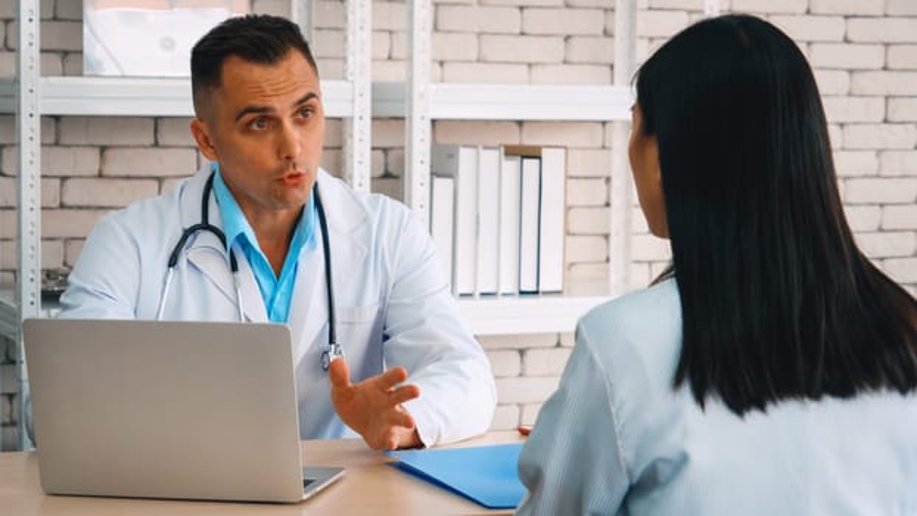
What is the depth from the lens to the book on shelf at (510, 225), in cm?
297.5
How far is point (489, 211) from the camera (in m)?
2.953
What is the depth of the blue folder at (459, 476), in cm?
174.4
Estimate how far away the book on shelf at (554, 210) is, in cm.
300.0
